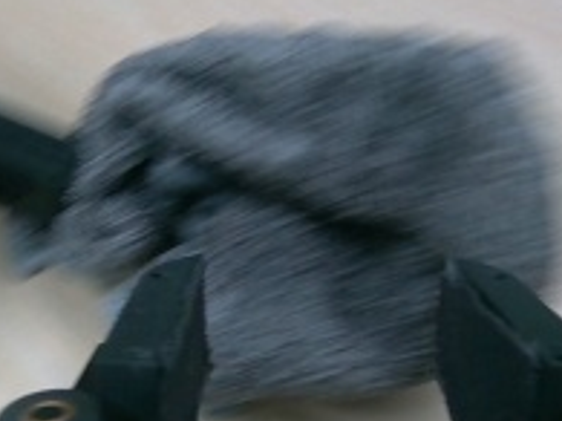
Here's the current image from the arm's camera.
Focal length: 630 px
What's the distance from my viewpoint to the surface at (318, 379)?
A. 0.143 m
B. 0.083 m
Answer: A
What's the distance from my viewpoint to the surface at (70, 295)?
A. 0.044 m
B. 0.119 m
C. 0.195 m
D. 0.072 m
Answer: C
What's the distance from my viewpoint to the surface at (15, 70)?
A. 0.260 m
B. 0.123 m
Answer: A
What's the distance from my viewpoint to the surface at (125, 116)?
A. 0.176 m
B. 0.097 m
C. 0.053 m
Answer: A
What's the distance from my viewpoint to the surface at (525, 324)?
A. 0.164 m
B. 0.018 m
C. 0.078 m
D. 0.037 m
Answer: C
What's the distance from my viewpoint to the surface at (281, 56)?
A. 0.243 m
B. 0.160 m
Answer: B
